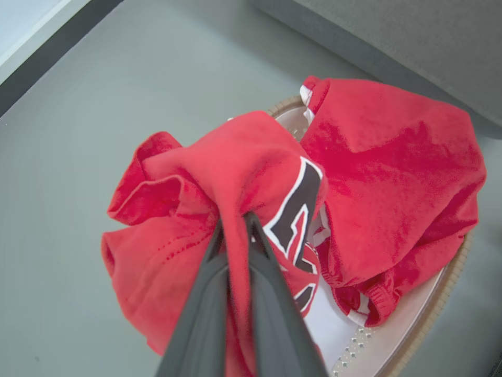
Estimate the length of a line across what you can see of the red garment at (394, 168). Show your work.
True span ≈ 19.2 cm
Edges: (383, 84), (411, 289)
Apparent span = √((411 - 383)² + (289 - 84)²) = 207 px
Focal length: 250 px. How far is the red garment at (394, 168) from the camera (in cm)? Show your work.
Depth = focal length × true span / apparent span = 250 × 19.2 / 207 = 23.2 cm
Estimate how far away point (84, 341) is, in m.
0.373
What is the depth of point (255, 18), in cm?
47.5
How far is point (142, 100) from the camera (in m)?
0.458
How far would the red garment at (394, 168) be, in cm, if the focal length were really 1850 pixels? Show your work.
Depth = focal length × true span / apparent span = 1850 × 19.2 / 207 = 171.6 cm
